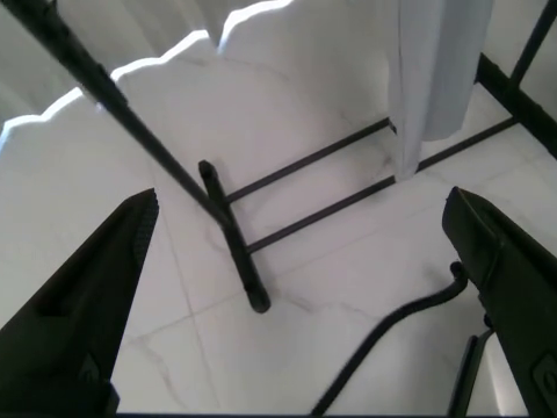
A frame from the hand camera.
**What is the depth value of the point at (359, 134)? Reply in plain English.**
The camera is separated from the point at (359, 134) by 923 millimeters.

**what is distance of the point at (324, 60) to the camera
Reply in plain English.**
The distance from the camera to the point at (324, 60) is 1048 millimeters.

**Taking 2700 millimeters as the threshold, is the point at (45, 145) beyond it from the camera?**
No

**Find the depth of the point at (245, 325). Reply in plain English.**
The z-distance from the camera to the point at (245, 325) is 792 millimeters.

**what is distance between the point at (324, 60) and the point at (132, 33)
Reply in plain English.**
Measured point to point, the point at (324, 60) and the point at (132, 33) are 565 millimeters apart.

**Say the depth of the point at (132, 33). Reply in plain English.**
The distance from the camera to the point at (132, 33) comes out to 1091 millimeters.

